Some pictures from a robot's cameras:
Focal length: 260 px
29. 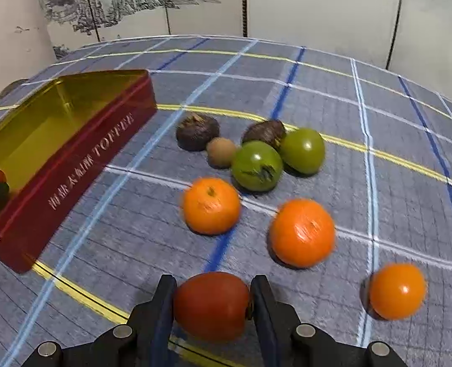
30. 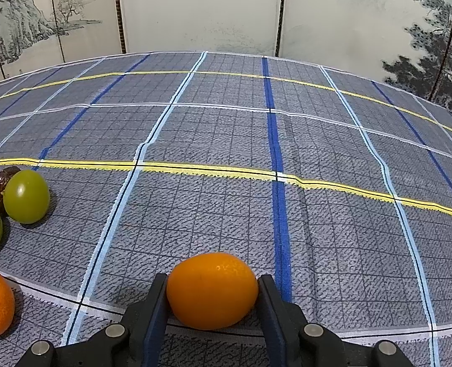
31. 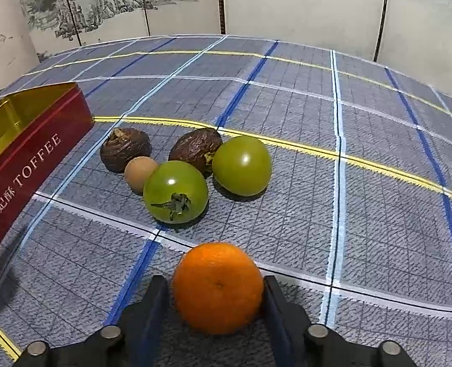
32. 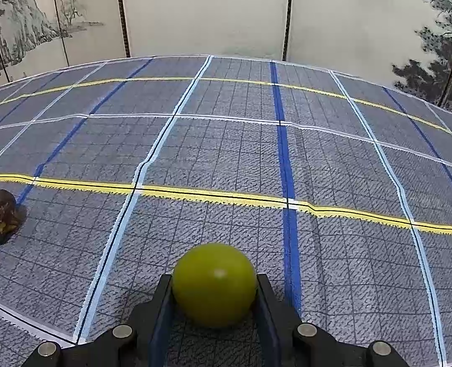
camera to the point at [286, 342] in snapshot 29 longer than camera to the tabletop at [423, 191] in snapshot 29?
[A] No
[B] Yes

A

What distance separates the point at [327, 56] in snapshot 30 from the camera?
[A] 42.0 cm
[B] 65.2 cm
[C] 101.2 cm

B

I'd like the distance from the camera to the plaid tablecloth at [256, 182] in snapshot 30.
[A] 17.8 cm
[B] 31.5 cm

A

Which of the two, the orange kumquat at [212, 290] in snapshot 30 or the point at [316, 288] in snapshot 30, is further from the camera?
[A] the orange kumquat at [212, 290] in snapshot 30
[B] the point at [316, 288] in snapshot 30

B

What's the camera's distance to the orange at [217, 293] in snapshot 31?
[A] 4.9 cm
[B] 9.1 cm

B

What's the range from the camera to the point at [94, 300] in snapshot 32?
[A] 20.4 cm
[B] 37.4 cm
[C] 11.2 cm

C

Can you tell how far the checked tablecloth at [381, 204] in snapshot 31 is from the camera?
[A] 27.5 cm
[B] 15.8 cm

B

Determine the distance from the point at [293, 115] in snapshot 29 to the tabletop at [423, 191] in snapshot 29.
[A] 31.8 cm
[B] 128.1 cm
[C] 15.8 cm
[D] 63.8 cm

C

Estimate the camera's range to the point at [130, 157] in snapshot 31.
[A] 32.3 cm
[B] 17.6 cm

B

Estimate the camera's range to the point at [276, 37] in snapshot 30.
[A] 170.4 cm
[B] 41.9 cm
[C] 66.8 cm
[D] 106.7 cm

C

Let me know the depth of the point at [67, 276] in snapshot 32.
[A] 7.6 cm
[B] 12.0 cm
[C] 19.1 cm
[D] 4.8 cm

B

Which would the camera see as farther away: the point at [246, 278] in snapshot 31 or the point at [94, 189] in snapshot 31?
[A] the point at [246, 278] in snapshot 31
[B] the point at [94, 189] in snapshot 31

B

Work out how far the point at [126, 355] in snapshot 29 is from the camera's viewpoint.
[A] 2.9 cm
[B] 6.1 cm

B

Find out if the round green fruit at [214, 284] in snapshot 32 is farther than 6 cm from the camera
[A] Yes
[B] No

A

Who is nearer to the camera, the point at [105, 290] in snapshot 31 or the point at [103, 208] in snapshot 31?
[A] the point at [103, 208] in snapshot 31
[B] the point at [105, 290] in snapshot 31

B

